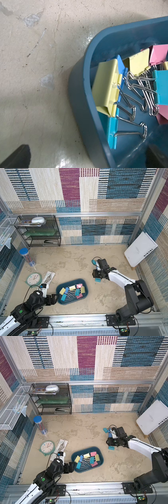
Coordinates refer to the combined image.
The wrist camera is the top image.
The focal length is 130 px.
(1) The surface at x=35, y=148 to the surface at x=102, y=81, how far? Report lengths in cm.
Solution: Close to 8.8 cm.
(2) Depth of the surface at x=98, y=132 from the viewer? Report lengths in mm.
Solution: Estimated at 96 mm.
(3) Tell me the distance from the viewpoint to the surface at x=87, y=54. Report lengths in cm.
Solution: The depth is 10.3 cm.
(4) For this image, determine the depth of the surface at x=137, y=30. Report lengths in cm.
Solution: The depth is 14.2 cm.
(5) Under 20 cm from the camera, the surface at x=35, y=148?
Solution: yes
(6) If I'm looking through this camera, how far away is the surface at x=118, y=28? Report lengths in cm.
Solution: Somewhere near 12.1 cm.
